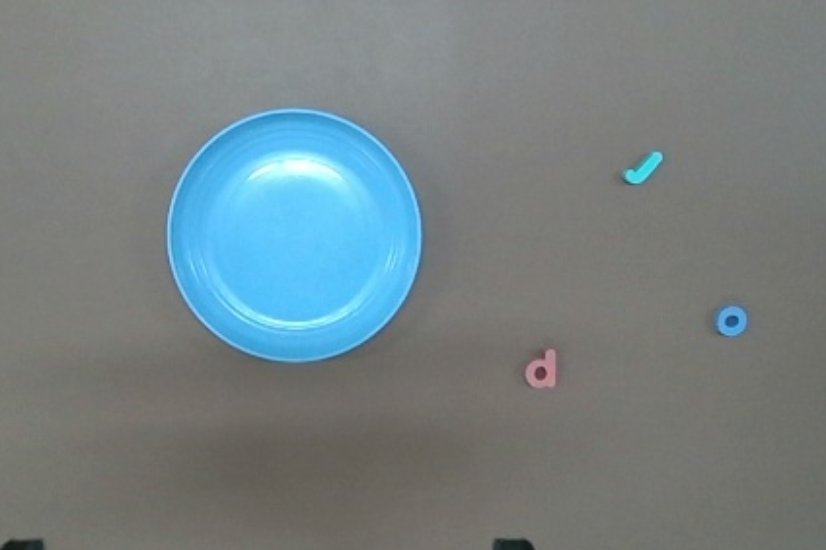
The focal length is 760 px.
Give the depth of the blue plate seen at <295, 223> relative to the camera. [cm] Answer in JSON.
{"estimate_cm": 60.6}
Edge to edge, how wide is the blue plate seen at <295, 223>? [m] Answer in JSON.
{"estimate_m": 0.196}
